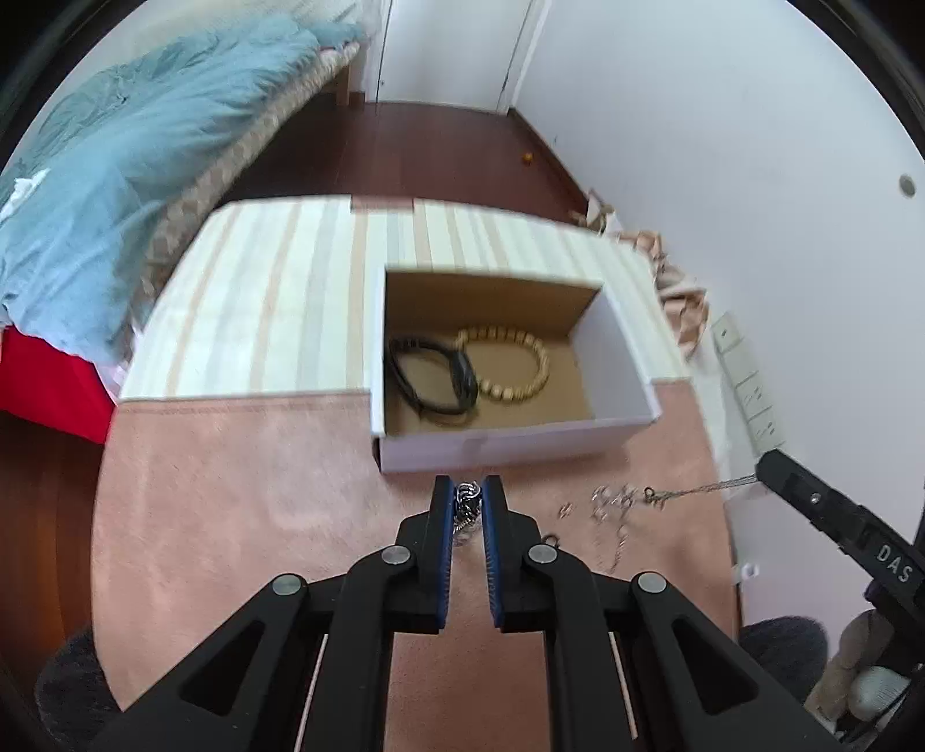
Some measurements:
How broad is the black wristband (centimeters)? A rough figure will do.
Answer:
~6 centimeters
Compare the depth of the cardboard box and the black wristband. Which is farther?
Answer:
the cardboard box
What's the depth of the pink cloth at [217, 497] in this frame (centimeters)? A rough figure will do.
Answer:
~19 centimeters
